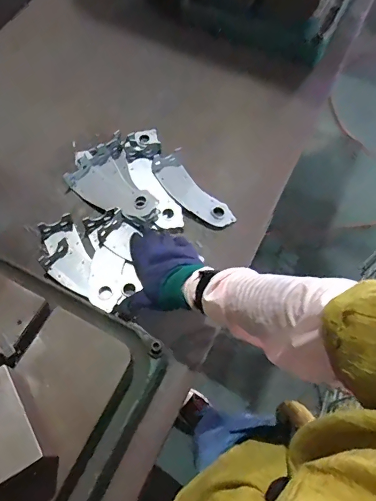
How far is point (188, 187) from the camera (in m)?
0.739
